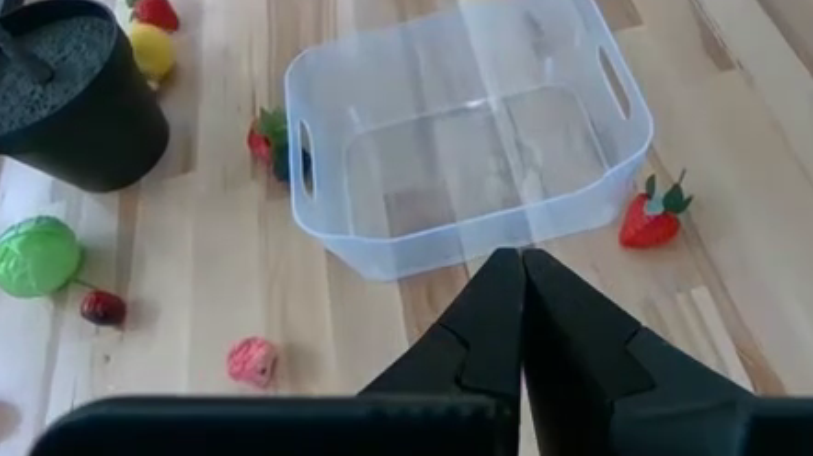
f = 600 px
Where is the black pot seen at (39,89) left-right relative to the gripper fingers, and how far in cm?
left: 28.8

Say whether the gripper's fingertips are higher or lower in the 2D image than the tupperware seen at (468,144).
lower

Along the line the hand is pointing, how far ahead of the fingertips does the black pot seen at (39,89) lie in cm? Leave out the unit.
27.3

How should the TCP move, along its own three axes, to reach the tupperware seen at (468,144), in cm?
left: 1.7, down: 6.4, forward: 29.8

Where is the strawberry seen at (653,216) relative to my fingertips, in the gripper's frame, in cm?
right: 9.3, down: 8.5, forward: 22.4

